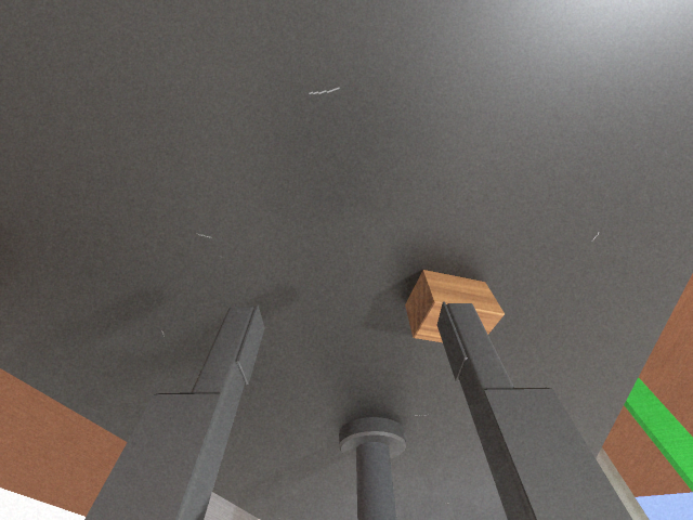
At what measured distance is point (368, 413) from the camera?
362 millimetres

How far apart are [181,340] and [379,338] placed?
7.63 inches

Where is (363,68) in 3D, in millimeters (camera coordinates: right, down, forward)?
(9, -100, 149)

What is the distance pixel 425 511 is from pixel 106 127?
82.2 cm

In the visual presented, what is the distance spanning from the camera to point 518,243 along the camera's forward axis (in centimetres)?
21.3

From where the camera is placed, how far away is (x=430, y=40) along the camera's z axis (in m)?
0.143

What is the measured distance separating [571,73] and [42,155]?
12.17 inches

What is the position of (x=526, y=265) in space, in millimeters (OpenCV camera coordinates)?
(143, 5, 225)

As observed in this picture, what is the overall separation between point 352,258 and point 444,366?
174 mm

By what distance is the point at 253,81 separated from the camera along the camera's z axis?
0.501ft

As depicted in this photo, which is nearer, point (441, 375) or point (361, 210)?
point (361, 210)

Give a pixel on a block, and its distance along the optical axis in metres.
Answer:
(449, 291), 0.211 metres

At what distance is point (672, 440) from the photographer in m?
1.077

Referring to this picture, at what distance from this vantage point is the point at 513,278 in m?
0.233

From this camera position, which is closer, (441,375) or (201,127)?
(201,127)

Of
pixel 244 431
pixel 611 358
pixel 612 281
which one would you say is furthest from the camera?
pixel 244 431

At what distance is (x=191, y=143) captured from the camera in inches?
6.74

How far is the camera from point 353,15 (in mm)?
137
